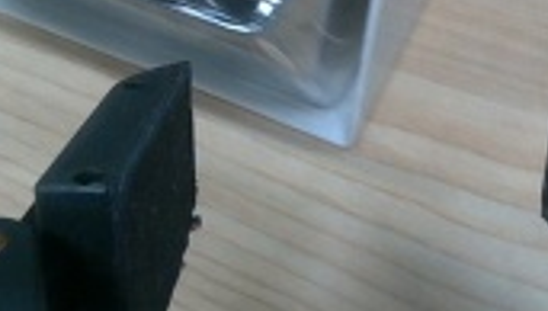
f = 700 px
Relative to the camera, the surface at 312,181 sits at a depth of 179 mm.
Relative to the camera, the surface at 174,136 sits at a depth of 94 mm.
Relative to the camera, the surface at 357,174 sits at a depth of 179 mm.
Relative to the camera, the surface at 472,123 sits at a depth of 186 mm.
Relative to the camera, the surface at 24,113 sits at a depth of 193 mm.
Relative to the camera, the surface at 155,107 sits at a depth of 90 mm.
